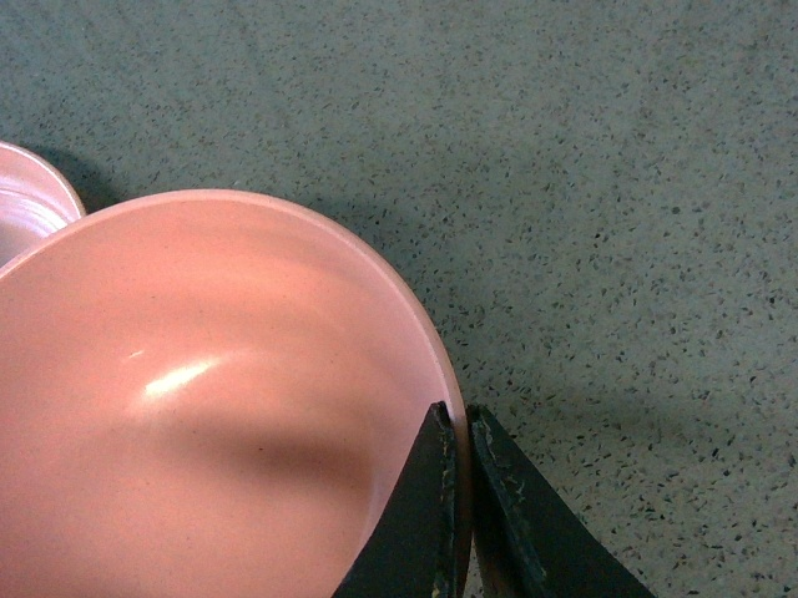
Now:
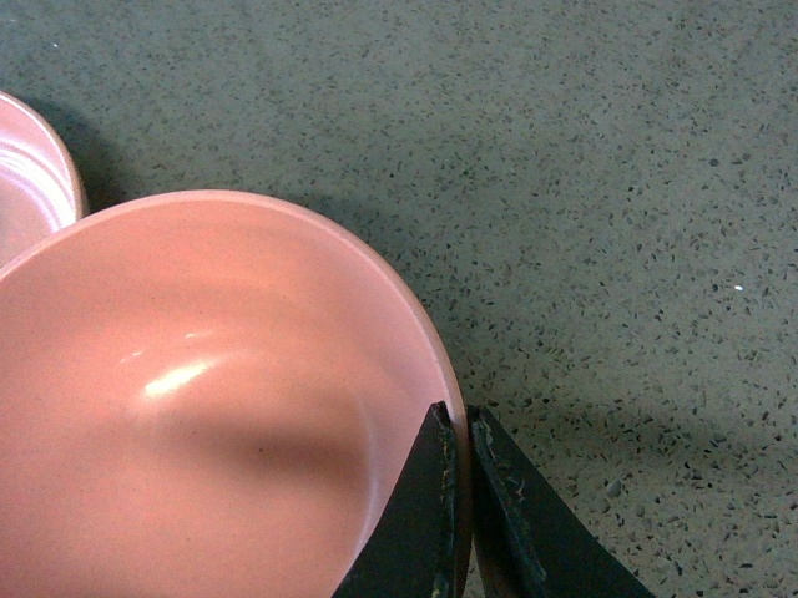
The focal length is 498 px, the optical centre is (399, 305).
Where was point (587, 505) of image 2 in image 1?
hidden
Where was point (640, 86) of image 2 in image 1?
[637, 91]
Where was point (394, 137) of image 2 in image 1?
[395, 145]
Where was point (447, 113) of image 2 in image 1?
[446, 121]
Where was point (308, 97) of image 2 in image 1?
[308, 106]
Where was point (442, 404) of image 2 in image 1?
on the gripper
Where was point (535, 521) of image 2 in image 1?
on the gripper
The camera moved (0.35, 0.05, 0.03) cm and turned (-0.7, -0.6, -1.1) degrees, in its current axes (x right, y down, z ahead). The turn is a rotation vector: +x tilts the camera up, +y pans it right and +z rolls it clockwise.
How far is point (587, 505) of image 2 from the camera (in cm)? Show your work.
In image 1: hidden, so can't triangulate
Depth ~ 14.5 cm
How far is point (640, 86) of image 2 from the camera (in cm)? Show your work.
In image 1: (637, 91)
Lens distortion: small
Corrected for the turn = (637, 91) rotated by (0.7, 0.6, 1.1) degrees = (649, 87)
Disparity in x = 649 - 640 = 9 px, too small to triangulate
Depth ~ 19.6 cm
